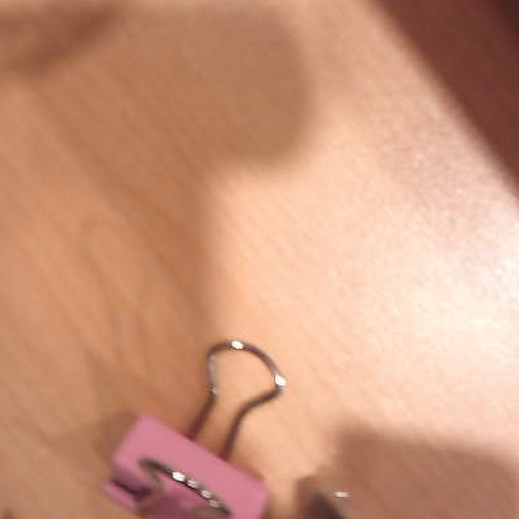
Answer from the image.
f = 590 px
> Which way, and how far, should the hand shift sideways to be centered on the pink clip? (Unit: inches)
0.3 inches right to line up with the pink clip.
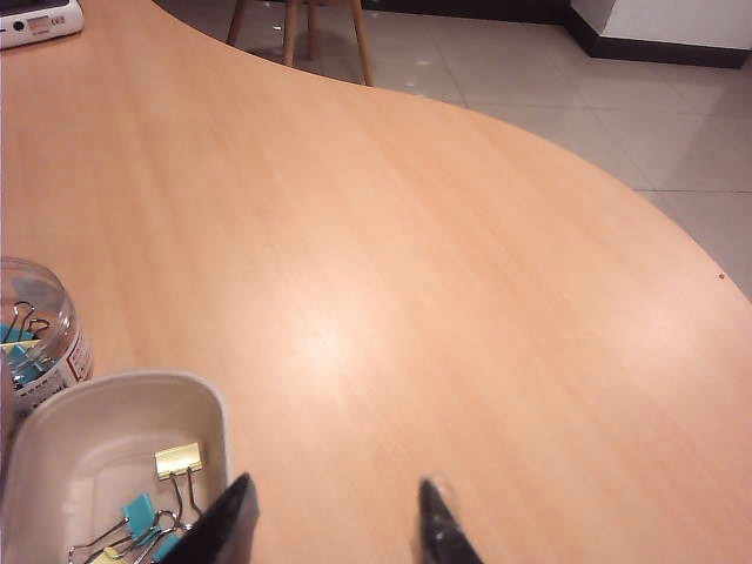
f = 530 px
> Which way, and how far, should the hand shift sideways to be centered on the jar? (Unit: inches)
7.7 inches left to line up with the jar.
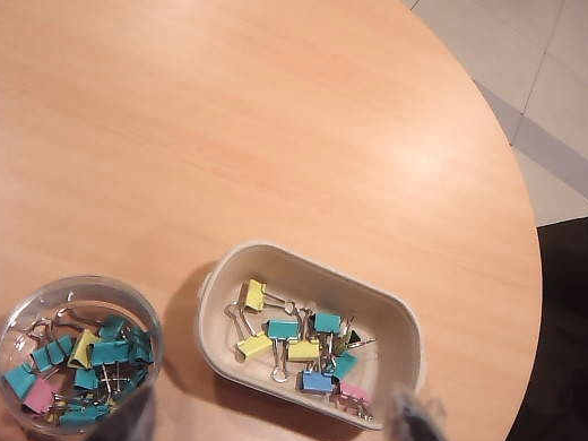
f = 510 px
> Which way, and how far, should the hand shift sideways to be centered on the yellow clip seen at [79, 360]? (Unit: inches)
6.2 inches left to line up with the yellow clip seen at [79, 360].
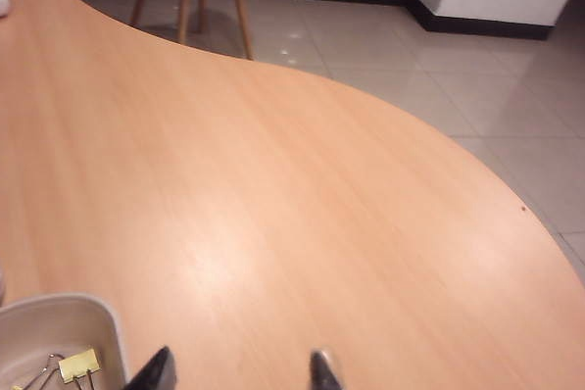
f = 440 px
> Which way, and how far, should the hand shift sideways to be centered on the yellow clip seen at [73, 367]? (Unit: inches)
5.8 inches left to line up with the yellow clip seen at [73, 367].
